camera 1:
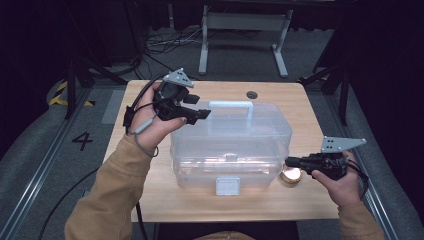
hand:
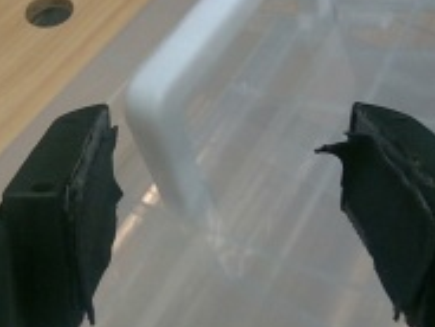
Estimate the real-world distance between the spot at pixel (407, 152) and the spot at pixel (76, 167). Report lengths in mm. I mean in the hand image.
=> approximately 57 millimeters
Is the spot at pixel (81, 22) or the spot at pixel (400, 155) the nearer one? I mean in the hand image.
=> the spot at pixel (400, 155)
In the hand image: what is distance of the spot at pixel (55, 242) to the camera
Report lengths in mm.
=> approximately 77 millimeters
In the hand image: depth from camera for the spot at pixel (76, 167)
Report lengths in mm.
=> approximately 84 millimeters
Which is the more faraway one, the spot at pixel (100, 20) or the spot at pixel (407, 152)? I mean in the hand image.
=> the spot at pixel (100, 20)
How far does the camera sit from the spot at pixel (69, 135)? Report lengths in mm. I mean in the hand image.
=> approximately 95 millimeters
